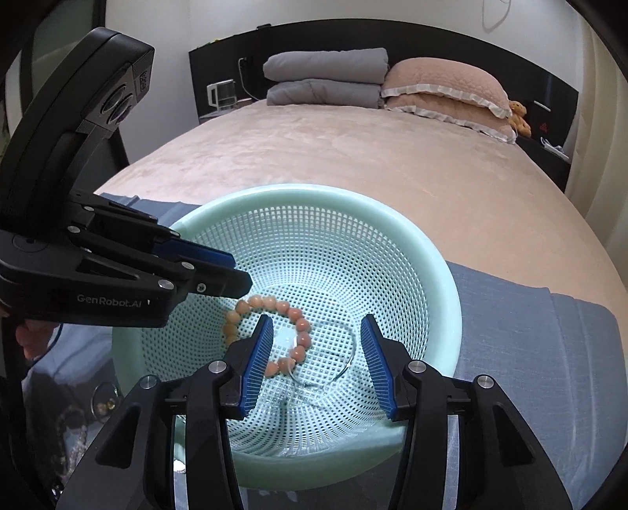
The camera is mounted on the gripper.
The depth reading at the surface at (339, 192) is 19 cm.
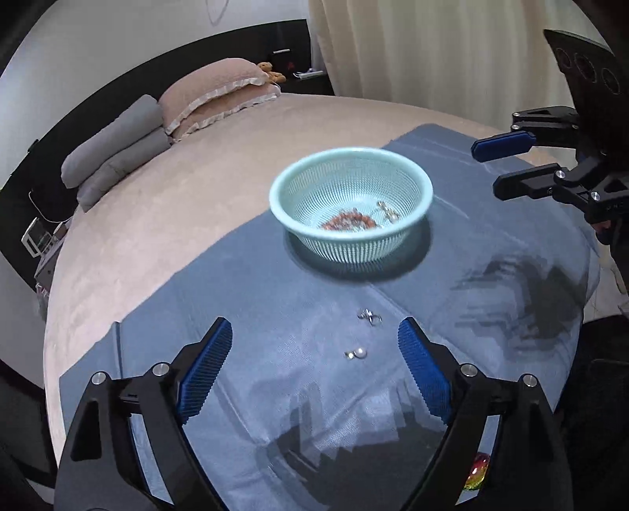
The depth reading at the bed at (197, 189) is 53 cm.
